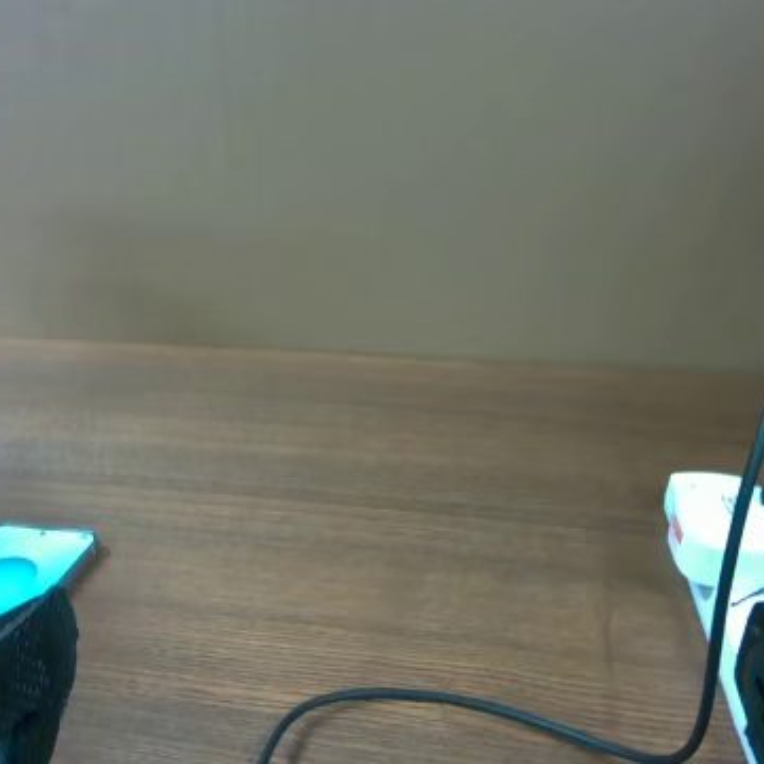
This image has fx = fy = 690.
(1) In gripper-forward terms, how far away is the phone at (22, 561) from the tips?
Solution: 223 mm.
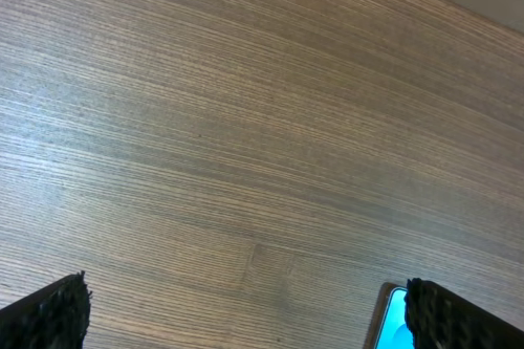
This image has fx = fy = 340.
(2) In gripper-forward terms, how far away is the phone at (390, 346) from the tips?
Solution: 142 mm.
